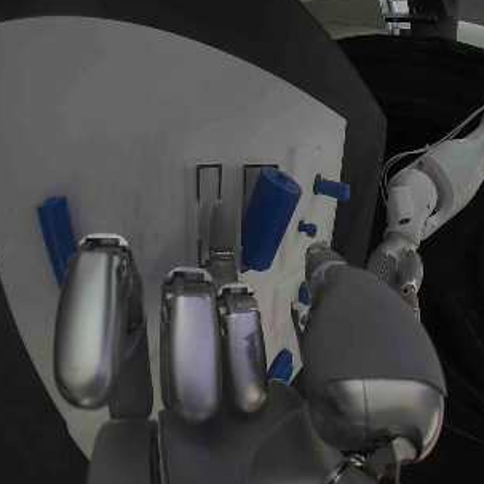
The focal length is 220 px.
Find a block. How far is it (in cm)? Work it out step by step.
Position in the image: (265, 214)
Edge pixels: (244, 212), (286, 229)
Size in pixels = √((286 - 244)² + (229 - 212)²) = 45 px
True size ≈ 3.1 cm
Distance = focal length × true size / size in pixels = 220 × 3.1 / 45 = 15.2 cm
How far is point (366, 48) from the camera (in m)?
1.021
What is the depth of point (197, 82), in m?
0.114
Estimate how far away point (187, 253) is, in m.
0.141
